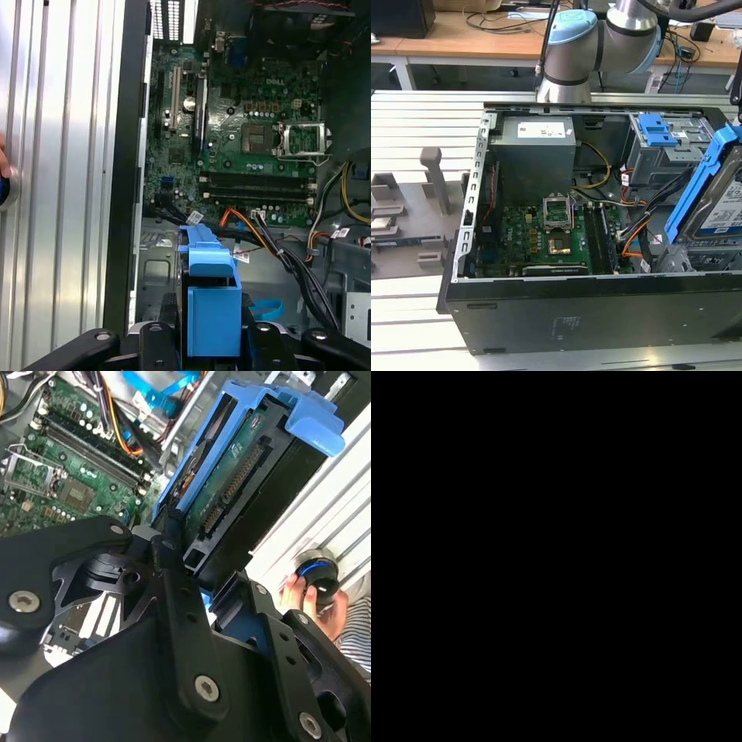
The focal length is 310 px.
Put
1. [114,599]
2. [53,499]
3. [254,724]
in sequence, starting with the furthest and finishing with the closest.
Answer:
[114,599]
[53,499]
[254,724]

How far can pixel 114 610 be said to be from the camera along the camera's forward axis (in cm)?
48.7

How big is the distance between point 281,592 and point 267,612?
41.6 cm

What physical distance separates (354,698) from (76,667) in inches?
3.09

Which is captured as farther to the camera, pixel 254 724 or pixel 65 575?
pixel 65 575

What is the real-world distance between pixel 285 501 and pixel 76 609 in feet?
1.279

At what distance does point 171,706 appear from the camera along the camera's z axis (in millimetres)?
60

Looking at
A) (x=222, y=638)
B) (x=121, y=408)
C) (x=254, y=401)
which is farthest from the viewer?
(x=121, y=408)

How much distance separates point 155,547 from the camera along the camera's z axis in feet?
0.375

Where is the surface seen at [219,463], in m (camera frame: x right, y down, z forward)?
(0.015, -0.042, 0.137)

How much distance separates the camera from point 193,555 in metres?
0.134

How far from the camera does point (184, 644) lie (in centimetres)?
7.1

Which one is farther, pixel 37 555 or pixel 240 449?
pixel 240 449

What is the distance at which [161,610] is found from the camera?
3.25 inches

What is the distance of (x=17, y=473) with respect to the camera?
0.405 m

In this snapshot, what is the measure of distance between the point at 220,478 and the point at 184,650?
80 mm

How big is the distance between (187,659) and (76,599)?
0.050m

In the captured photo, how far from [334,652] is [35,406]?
0.413 m

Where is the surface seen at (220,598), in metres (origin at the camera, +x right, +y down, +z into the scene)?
(0.015, 0.019, 0.136)

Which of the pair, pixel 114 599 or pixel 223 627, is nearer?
pixel 223 627

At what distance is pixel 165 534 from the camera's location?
0.422ft

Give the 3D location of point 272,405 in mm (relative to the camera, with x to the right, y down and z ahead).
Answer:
(31, -54, 110)

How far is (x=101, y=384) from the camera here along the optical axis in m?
0.299
